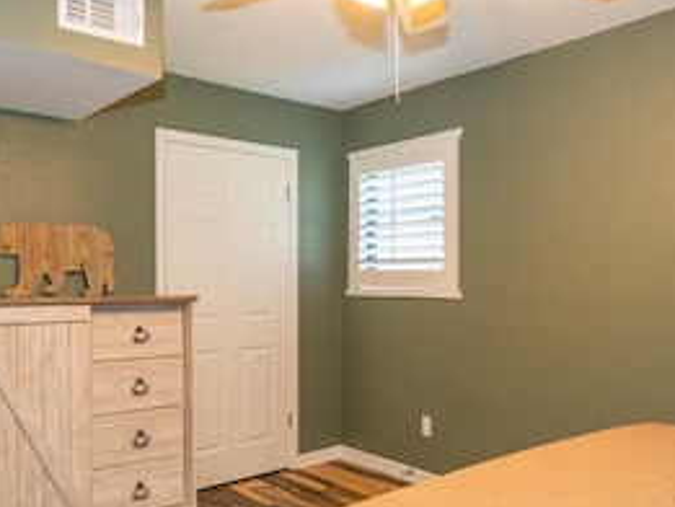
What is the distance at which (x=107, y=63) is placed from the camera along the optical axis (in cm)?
249

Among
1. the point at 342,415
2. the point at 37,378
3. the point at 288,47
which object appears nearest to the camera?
the point at 37,378

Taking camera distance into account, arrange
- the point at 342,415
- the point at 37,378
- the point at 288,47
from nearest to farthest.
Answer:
1. the point at 37,378
2. the point at 288,47
3. the point at 342,415

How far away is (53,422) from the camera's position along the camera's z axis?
2778 millimetres

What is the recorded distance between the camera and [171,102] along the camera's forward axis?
146 inches

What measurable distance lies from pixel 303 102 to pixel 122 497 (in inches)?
99.5

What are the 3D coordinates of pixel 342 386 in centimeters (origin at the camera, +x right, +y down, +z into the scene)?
(6, 91, 430)

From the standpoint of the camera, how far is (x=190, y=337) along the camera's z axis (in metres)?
3.19

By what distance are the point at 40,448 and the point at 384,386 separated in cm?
196

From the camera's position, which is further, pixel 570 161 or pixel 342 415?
pixel 342 415

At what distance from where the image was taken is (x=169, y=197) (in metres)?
3.68

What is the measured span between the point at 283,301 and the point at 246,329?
0.99 feet

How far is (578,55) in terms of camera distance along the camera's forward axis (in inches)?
119

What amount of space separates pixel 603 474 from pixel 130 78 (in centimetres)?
220

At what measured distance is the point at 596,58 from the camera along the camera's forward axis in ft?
9.64

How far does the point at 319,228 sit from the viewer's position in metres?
4.26

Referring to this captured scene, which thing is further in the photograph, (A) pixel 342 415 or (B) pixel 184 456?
(A) pixel 342 415

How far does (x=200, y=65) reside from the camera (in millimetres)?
3585

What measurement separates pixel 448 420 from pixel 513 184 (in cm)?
136

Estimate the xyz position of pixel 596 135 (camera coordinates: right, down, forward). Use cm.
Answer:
(122, -54, 292)

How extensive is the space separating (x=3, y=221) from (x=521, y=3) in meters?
2.52

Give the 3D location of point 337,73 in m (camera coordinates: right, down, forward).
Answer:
(0.03, -0.97, 3.62)

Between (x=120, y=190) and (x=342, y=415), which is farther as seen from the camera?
(x=342, y=415)
